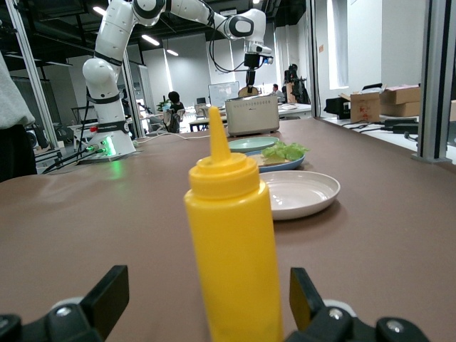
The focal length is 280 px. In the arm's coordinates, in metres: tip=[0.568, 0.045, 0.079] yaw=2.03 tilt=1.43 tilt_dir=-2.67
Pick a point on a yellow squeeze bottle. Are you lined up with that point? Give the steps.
Yellow squeeze bottle: at (226, 201)
Where the gripper would land if lowered straight down: (211, 272)
Offset right in the picture ≈ 0.016 m
Offset up in the picture ≈ -0.017 m (measured in the arm's xy plane; from this camera angle, the point appears above the landing spot)
Picture right, in the arm's axes = (cos(yaw), sin(yaw)) = (cos(2.03), sin(2.03)) = (-0.443, 0.896)
Picture up, in the arm's axes = (-sin(yaw), cos(yaw)) = (-0.896, -0.443)
Move = offset right × picture right + offset up × picture up = 0.016 × (-0.443, 0.896) + (-0.017) × (-0.896, -0.443) = (0.008, 0.022) m
Goal = tip + move = (0.568, 0.045) + (0.008, 0.022) = (0.576, 0.067) m
Distance to move = √(0.008² + 0.022²) = 0.023 m
Lined up (within 0.02 m)? 0.023 ≥ 0.02, so no
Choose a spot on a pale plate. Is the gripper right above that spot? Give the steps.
Pale plate: at (300, 194)
Where the gripper would land if lowered straight down: (211, 272)
Offset right in the picture ≈ 0.129 m
Offset up in the picture ≈ 0.308 m
Picture right, in the arm's axes = (cos(yaw), sin(yaw)) = (cos(2.03), sin(2.03)) = (-0.443, 0.896)
Picture up, in the arm's axes = (-sin(yaw), cos(yaw)) = (-0.896, -0.443)
Move = offset right × picture right + offset up × picture up = 0.129 × (-0.443, 0.896) + 0.308 × (-0.896, -0.443) = (-0.333, -0.021) m
Goal = tip + move = (0.568, 0.045) + (-0.333, -0.021) = (0.235, 0.024) m
Distance to move = √((-0.333)² + (-0.021)²) = 0.334 m
Lined up (within 0.02 m)? 0.334 ≥ 0.02, so no
